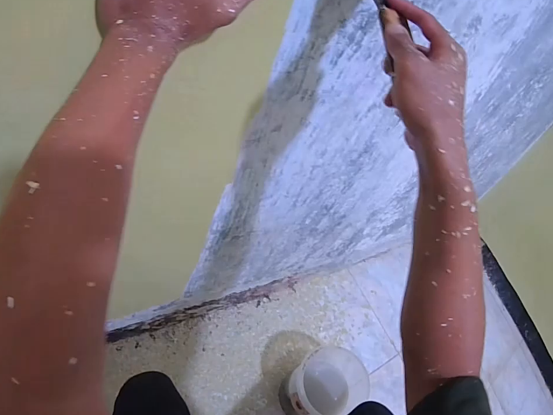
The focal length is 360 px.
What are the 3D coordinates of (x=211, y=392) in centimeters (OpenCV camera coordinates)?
(-17.2, 49.3, 85.4)

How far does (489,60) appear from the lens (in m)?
0.580

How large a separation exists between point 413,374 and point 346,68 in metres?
0.376

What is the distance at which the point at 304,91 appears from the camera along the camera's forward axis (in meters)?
0.446

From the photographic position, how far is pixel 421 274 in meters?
0.297

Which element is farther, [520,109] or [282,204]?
[520,109]

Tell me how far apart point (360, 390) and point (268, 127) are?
769 mm

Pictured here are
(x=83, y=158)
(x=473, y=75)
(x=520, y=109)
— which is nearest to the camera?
(x=83, y=158)

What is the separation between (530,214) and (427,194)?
1.584m

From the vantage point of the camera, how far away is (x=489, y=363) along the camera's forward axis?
1237mm

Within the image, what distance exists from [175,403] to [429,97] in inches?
26.57

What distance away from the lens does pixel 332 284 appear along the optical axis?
1.224 m

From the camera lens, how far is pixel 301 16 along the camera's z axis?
341 millimetres

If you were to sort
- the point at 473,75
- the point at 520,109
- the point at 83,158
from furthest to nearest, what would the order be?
the point at 520,109 → the point at 473,75 → the point at 83,158

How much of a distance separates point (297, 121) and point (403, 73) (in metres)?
0.257

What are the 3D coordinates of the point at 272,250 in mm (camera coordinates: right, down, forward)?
(-10, 100, 833)

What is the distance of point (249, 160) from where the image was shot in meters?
0.518

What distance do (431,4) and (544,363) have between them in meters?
1.826

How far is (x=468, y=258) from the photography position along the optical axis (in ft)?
0.888

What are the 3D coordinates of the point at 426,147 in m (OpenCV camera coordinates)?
(0.116, -0.048, 0.258)

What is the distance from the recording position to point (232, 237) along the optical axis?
67.9cm

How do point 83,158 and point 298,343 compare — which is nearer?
point 83,158
